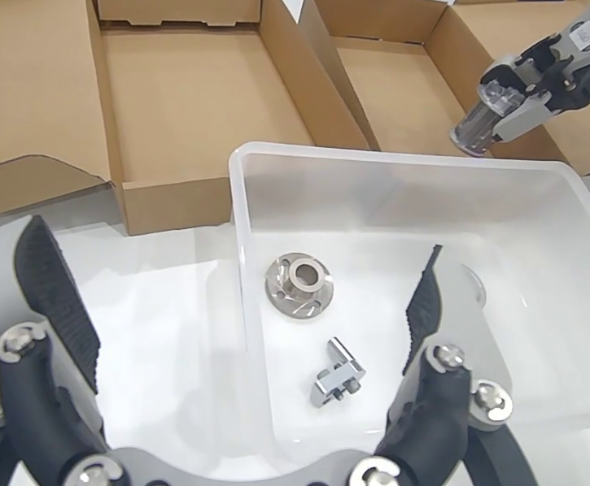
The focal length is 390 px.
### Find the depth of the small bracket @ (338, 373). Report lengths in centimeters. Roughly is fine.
29 centimeters

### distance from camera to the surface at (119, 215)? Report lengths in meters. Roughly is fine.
0.32 meters

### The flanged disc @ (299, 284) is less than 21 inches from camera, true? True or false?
True

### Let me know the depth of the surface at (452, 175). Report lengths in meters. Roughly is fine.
0.34 meters

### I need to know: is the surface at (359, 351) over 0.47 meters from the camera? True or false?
False

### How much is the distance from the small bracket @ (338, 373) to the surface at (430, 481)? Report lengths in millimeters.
228 millimeters

